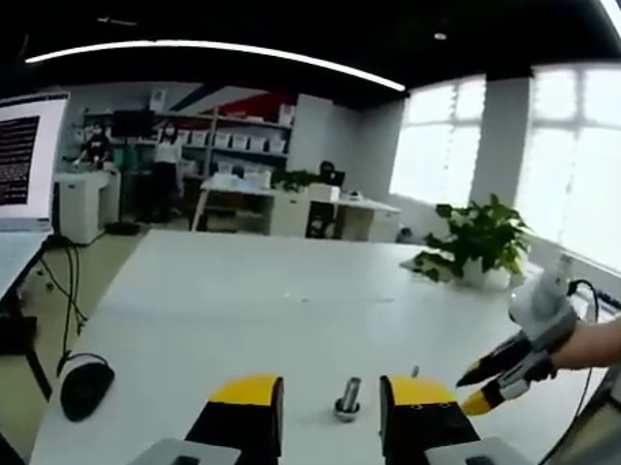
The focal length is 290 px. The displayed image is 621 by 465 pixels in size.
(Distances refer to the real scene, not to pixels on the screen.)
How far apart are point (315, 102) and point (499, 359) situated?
19.048 feet

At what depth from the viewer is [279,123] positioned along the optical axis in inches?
203.52

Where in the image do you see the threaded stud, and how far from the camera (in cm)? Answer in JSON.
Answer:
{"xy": [347, 397], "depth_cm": 33.0}

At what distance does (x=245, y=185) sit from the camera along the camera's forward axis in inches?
128.66

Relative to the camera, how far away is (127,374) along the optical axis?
0.328 meters

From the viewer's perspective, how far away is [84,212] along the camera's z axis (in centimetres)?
245.4

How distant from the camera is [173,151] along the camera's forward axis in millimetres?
3816

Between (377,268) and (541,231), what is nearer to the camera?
(377,268)

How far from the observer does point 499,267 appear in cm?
92.6

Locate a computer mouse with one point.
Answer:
[84, 385]

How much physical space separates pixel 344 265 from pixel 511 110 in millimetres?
2660

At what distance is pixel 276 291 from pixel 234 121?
4966 millimetres

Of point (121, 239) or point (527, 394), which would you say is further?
point (121, 239)

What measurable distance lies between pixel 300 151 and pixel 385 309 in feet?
16.503

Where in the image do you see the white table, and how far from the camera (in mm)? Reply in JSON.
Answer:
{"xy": [254, 293], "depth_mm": 685}

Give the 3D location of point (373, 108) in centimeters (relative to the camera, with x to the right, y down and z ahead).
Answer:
(119.6, -246.8, 521.3)

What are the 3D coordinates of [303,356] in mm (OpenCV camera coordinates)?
(-14, 215, 468)

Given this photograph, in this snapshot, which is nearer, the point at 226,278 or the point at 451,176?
the point at 226,278

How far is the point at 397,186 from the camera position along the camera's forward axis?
432.9 cm

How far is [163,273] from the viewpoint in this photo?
2.280 ft
